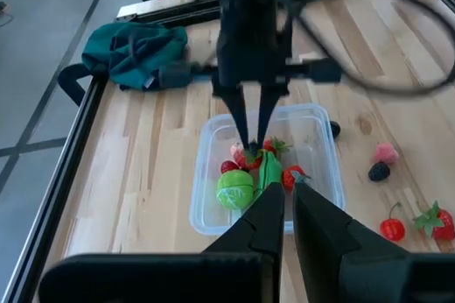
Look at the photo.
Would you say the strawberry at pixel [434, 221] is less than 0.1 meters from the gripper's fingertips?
no
